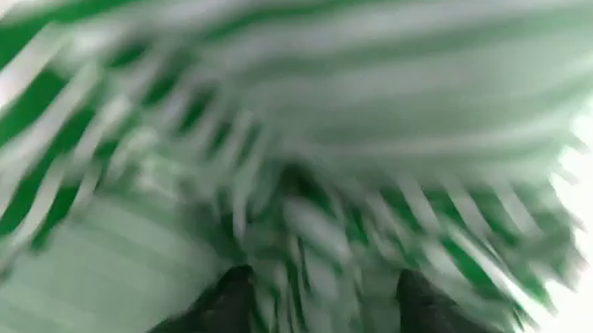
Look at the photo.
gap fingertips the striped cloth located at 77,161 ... 7.1 cm
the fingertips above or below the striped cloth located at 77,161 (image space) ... below
